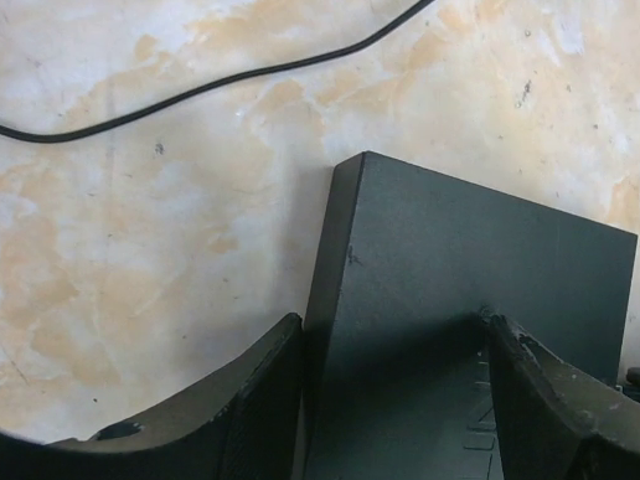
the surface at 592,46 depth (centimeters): 19
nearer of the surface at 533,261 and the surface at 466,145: surface at 533,261
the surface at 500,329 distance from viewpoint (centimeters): 13
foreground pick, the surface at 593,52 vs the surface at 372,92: surface at 372,92
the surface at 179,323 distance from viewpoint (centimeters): 15
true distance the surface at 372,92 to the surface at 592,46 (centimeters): 9
